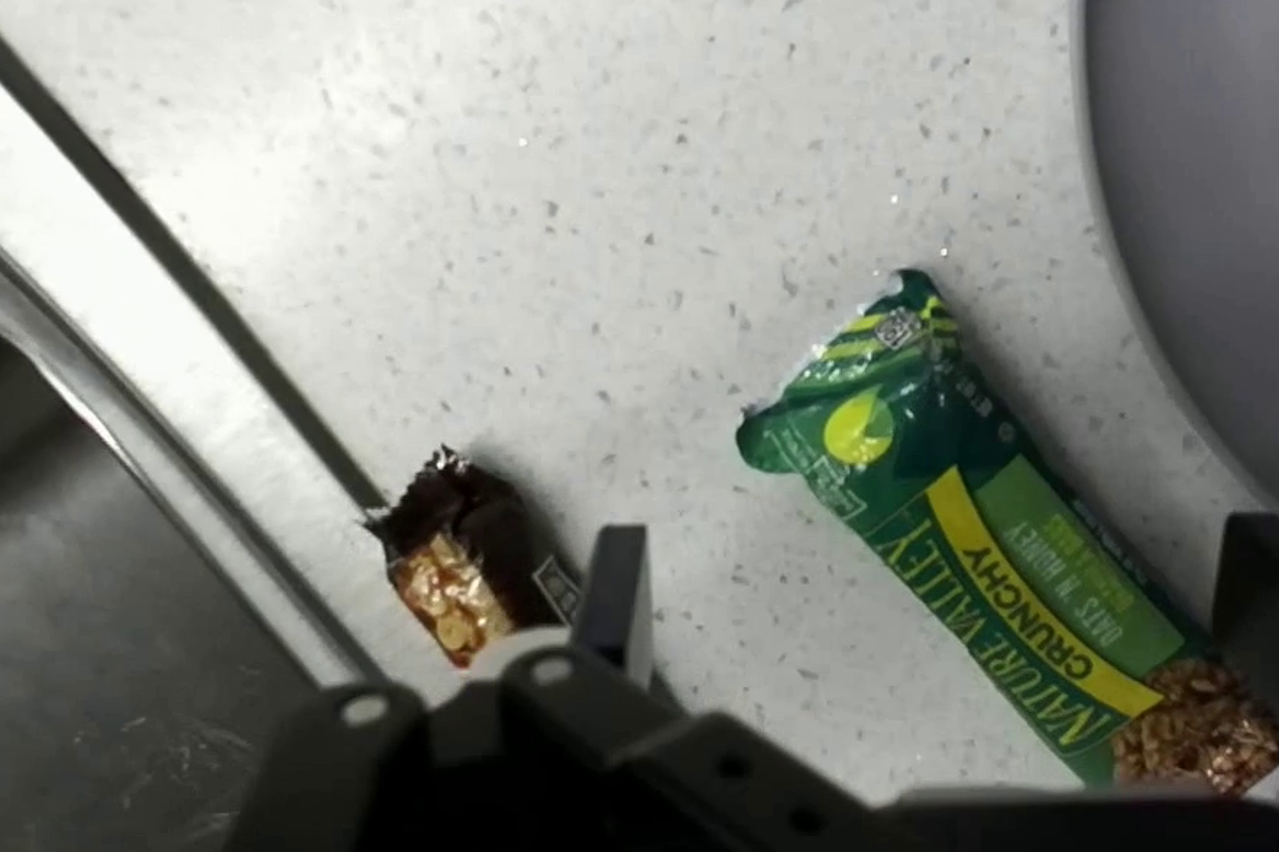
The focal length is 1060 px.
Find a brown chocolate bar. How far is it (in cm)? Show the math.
Location: (485, 586)
Endpoints: (403, 601), (529, 520)
Span in the image = √((529 - 403)² + (601 - 520)²) = 150 px
Real span ≈ 3.2 cm
Distance = focal length · real span / span in the image = 1060 · 3.2 / 150 = 22.6 cm
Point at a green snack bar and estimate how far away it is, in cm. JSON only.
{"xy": [903, 441], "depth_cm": 20.3}
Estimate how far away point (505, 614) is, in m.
0.223
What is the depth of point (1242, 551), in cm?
15.2
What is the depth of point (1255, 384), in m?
0.208
